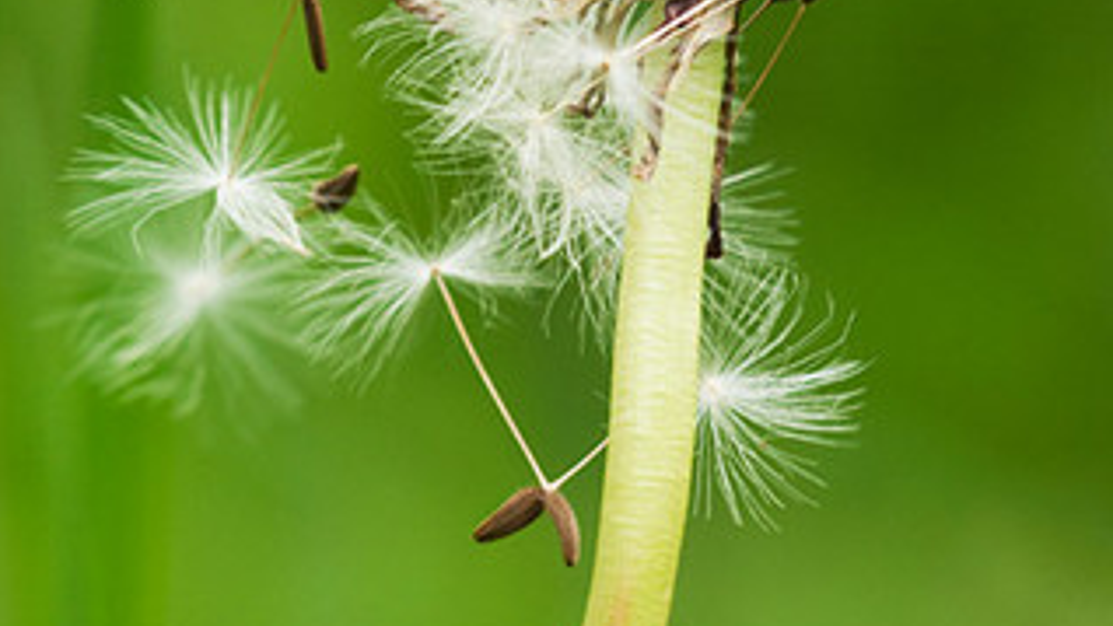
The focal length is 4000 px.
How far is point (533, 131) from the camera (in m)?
0.157
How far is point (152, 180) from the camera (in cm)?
16.6
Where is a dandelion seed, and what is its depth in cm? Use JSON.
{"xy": [764, 396], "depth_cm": 16.7}
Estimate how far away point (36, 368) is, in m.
0.165
